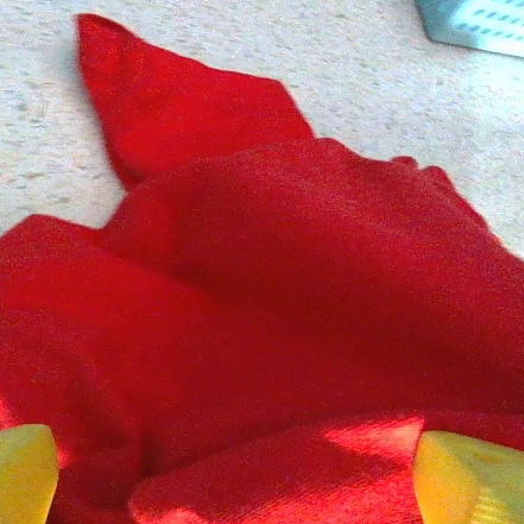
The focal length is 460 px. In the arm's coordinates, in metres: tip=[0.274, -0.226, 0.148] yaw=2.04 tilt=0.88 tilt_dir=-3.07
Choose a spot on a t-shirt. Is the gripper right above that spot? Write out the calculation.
T-shirt: at (300, 297)
Spot straight below the gripper: (214, 452)
Offset right in the picture ≈ 0.033 m
Offset up in the picture ≈ 0.044 m
Picture right, in the arm's axes = (cos(yaw), sin(yaw)) = (cos(2.04), sin(2.04)) = (-0.452, 0.892)
Picture up, in the arm's axes = (-sin(yaw), cos(yaw)) = (-0.892, -0.452)
Move = offset right × picture right + offset up × picture up = 0.033 × (-0.452, 0.892) + 0.044 × (-0.892, -0.452) = (-0.054, 0.010) m
New position = tip + move = (0.274, -0.226) + (-0.054, 0.010) = (0.220, -0.216) m
Distance to move = √((-0.054)² + 0.010²) = 0.055 m
Lined up (within 0.02 m)? 0.055 ≥ 0.02, so no
